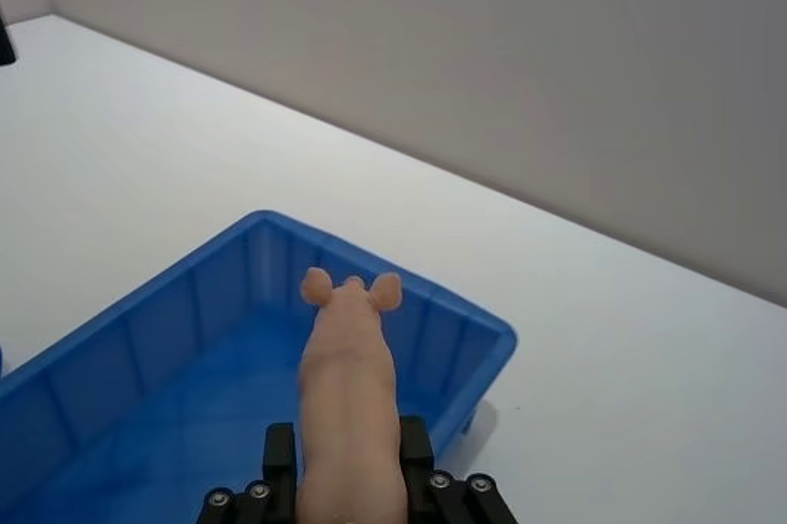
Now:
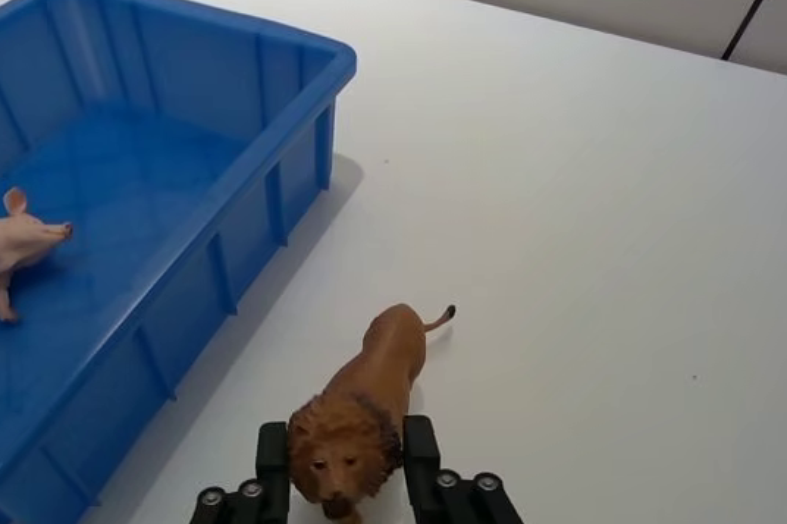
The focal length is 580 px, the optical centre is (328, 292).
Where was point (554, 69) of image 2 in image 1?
[680, 324]
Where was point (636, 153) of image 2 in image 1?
[763, 437]
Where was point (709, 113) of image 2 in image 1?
out of view
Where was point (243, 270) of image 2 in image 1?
out of view
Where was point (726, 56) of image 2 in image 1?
out of view
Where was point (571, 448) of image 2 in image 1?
out of view
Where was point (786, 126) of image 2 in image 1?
out of view
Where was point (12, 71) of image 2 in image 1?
[209, 289]
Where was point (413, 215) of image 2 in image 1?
[543, 474]
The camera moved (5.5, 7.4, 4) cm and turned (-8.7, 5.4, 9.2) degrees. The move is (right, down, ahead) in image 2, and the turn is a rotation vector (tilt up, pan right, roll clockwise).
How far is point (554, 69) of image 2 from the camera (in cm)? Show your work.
In image 1: (680, 324)
Lens distortion: small
Corrected for the turn = (680, 324) rotated by (8.7, -5.4, -9.2) degrees = (606, 186)
Shift in y = 186 - 69 = 117 px
Pixels from centre = 186 - 292 = -106 px
Depth = (focal length * move down - pixels from centre * move ahead) / shift = (580 * 7.4 - (-106) * 4) / 117 = (4292 - (-424)) / 117 = 4716 / 117 = 40.3 cm
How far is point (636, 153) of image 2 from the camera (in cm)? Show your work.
In image 1: (763, 437)
Lens distortion: small
Corrected for the turn = (763, 437) rotated by (8.7, -5.4, -9.2) degrees = (686, 279)
Shift in y = 279 - 153 = 126 px
Pixels from centre = 279 - 292 = -13 px
Depth = (focal length * move down - pixels from centre * move ahead) / shift = (580 * 7.4 - (-13) * 4) / 126 = (4292 - (-52)) / 126 = 4344 / 126 = 34.5 cm
